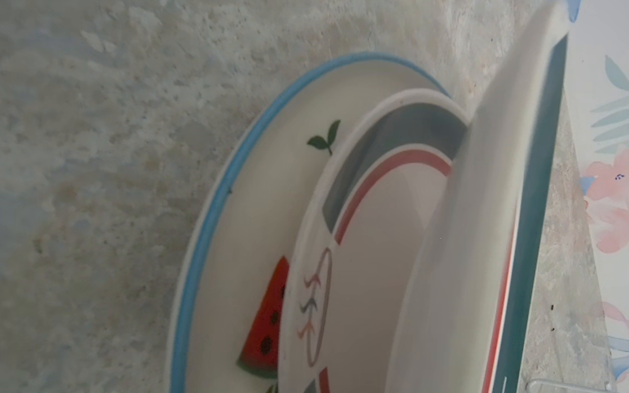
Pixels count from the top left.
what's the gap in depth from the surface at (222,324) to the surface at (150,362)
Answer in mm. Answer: 26 mm
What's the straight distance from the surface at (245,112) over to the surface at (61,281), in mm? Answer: 76 mm
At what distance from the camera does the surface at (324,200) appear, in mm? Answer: 113 mm
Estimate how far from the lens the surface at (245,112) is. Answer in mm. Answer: 153 mm
